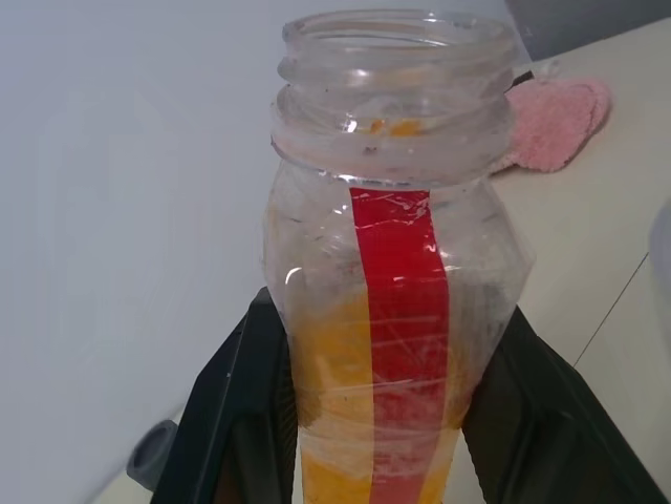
Is the camera more than 3 cm away from the spot at (388, 381)?

yes

The spot at (326, 382) is how far from the camera in centimeters? Digits only.

7

Which has more distance from the camera: the spot at (554, 362) or the spot at (553, 126)?

spot at (553, 126)

At what distance from the camera does the spot at (412, 369) appear in centimeters? Digits only.

6

Estimate the distance from the camera to the spot at (420, 453). Use centimeters. Digits only.

7

How far is the spot at (310, 467) from where the picture was taken in centimeters? Digits only.

8

Distance of the spot at (388, 381) relative to the spot at (326, 382) in centimeters? Digits only.

1

